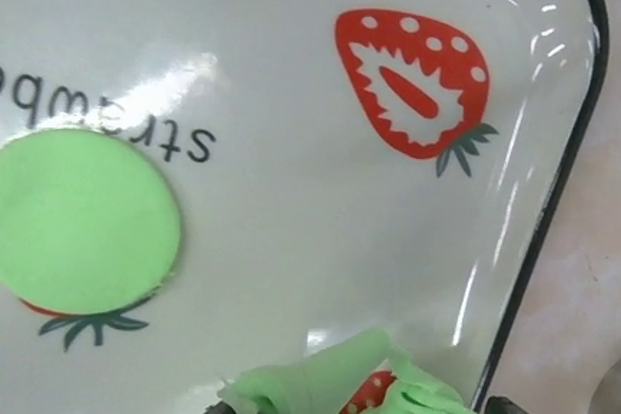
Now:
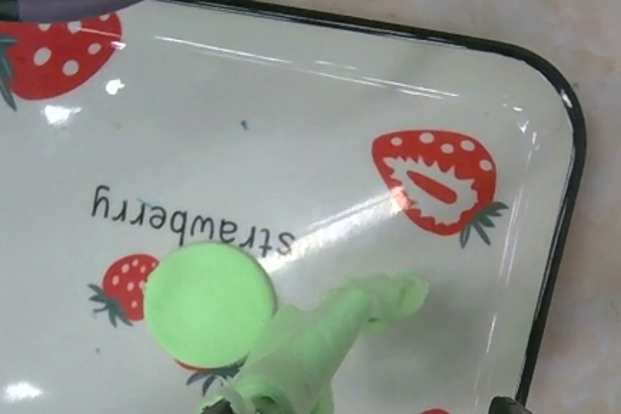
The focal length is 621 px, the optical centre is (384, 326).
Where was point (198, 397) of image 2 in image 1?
[58, 353]
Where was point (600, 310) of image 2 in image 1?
[574, 263]
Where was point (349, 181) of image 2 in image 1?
[299, 67]
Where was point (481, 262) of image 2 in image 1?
[459, 199]
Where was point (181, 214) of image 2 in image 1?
[31, 79]
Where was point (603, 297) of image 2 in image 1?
[579, 249]
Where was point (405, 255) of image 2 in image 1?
[366, 179]
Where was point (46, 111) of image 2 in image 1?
out of view
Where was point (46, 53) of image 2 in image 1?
out of view
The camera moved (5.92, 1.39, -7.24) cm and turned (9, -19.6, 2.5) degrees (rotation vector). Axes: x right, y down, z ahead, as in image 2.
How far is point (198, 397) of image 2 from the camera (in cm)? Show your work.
Match in image 1: (58, 353)
Lens distortion: small
Corrected for the turn = (58, 353) rotated by (-9, 19.6, -2.5) degrees = (296, 454)
Disparity in x = 296 - 198 = 98 px
Pixels from centre = 296 - 384 = -88 px
Depth = (focal length * move right - pixels from centre * move ahead) / disparity = (621 * 5.92 - (-88) * (-7.24)) / 98 = (3676.32 - 637.12) / 98 = 3039.2 / 98 = 31.0 cm
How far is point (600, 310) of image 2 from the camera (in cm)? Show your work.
Match in image 1: (574, 263)
Lens distortion: small
Corrected for the turn = (574, 263) rotated by (-9, 19.6, -2.5) degrees = (842, 344)
Disparity in x = 842 - 600 = 242 px
Pixels from centre = 842 - 384 = 458 px
Depth = (focal length * move right - pixels from centre * move ahead) / disparity = (621 * 5.92 - 458 * (-7.24)) / 242 = (3676.32 - (-3315.92)) / 242 = 6992.24 / 242 = 28.9 cm
